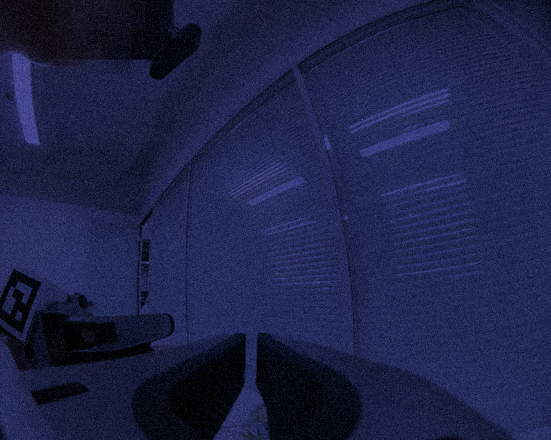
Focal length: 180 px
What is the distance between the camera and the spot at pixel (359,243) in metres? 0.529 m
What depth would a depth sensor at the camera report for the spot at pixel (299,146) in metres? 0.757 m
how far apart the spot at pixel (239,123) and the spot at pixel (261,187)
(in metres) 0.594 m
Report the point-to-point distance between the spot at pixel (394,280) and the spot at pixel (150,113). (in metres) 2.703 m
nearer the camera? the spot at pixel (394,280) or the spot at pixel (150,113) the spot at pixel (394,280)
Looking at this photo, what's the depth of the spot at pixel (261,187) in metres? 0.848 m
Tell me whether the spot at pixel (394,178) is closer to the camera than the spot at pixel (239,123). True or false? true
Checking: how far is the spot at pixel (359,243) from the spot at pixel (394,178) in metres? 0.222 m
